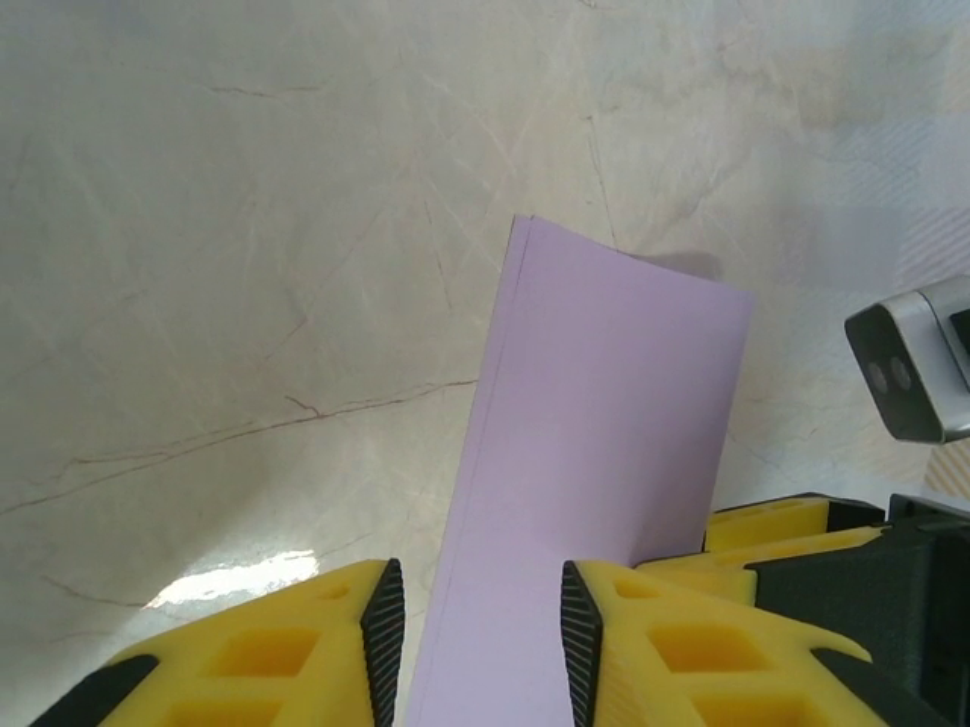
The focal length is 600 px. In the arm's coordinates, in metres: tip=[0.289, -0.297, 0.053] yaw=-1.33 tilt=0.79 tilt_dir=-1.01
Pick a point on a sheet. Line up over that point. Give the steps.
Sheet: at (607, 411)
Going straight down, the gripper lands at: (359, 516)
Error right in the picture ≈ 0.079 m
Error up in the picture ≈ 0.004 m
Picture right, in the arm's axes = (cos(yaw), sin(yaw)) = (cos(-1.33), sin(-1.33)) = (0.238, -0.971)
Picture up, in the arm's axes = (-sin(yaw), cos(yaw)) = (0.971, 0.238)
Move = error right × picture right + error up × picture up = 0.079 × (0.238, -0.971) + 0.004 × (0.971, 0.238) = (0.023, -0.076) m
Target = tip + move = (0.289, -0.297) + (0.023, -0.076) = (0.312, -0.373) m
Length of the move = √(0.023² + (-0.076)²) = 0.079 m
Lined up before moving (within 0.02 m)? 0.079 ≥ 0.02, so no
